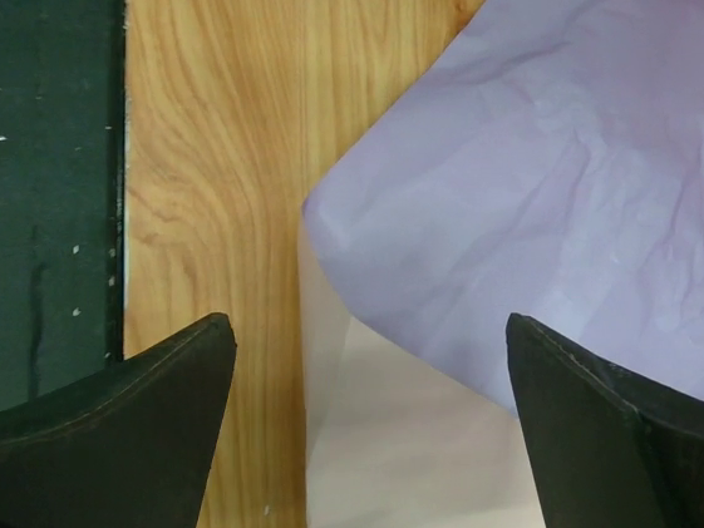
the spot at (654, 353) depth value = 198 millimeters
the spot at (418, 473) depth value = 173 millimeters
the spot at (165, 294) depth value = 155 millimeters
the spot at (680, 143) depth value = 217 millimeters
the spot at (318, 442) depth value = 164 millimeters
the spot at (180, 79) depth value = 163 millimeters
